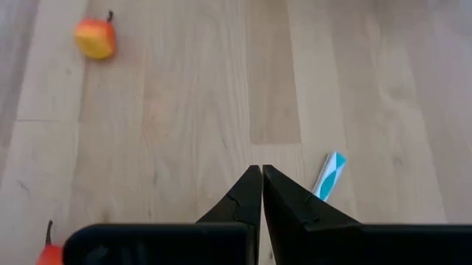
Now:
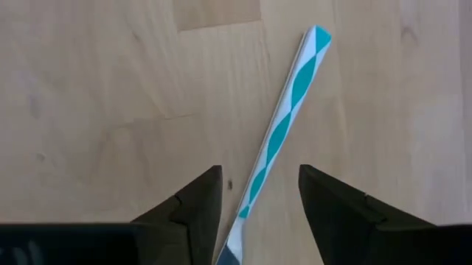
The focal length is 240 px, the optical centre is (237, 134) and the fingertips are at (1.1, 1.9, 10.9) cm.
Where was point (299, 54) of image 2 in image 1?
[325, 166]
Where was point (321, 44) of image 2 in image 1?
[339, 164]
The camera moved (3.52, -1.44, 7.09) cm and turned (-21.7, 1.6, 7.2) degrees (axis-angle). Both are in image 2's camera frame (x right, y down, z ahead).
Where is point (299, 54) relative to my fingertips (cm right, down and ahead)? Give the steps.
Same point in image 1: (325, 166)
Lens distortion: small, but the point shifts too little to triangulate reliably
Depth by eye ≈ 14.5 cm
Right of the camera = (x − centre x) × depth / focal length = (299 − 237) × 14.5 / 240 = 3.7 cm
Down from the camera = (y − centre y) × depth / focal length = (54 − 134) × 14.5 / 240 = -4.8 cm
Offset = (right, down, depth) − fingertips = (3.7, -4.8, 14.5) − (1.1, 1.9, 10.9) = (2.6, -6.7, 3.6) cm
Between the fingers? no
